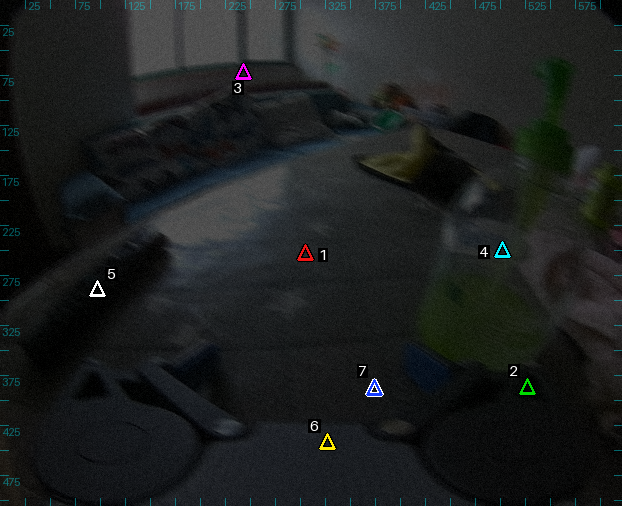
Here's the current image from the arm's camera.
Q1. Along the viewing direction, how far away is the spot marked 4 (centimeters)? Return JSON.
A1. {"answer_cm": 10.5}

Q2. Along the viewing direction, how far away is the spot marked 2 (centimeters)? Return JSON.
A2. {"answer_cm": 7.5}

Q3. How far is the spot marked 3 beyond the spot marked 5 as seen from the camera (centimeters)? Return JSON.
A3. {"answer_cm": 207.5}

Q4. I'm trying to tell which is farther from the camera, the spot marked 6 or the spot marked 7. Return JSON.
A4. {"answer": "spot marked 7"}

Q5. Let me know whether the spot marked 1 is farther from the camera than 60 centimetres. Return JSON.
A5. {"answer": false}

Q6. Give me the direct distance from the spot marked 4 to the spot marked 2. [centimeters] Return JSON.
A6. {"answer_cm": 5.8}

